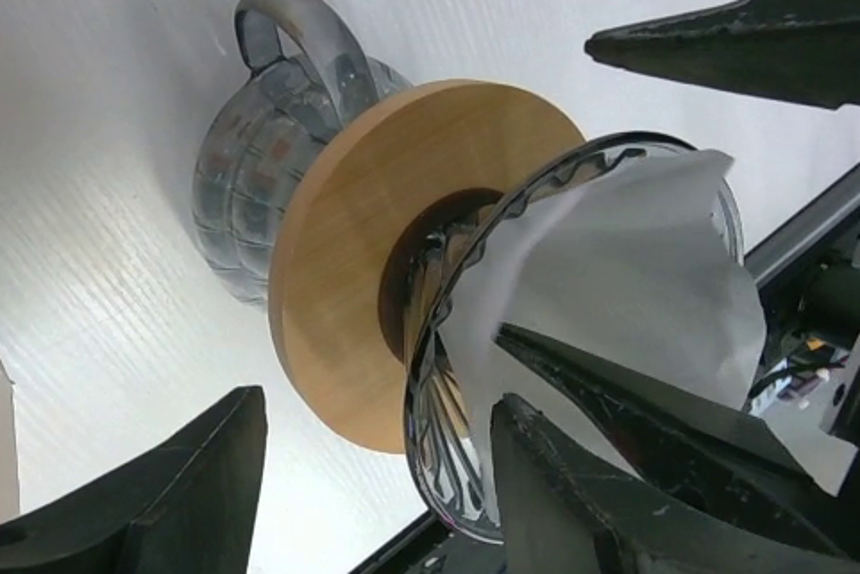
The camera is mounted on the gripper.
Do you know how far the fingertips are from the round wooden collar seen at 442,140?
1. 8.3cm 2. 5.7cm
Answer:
1. 8.3cm
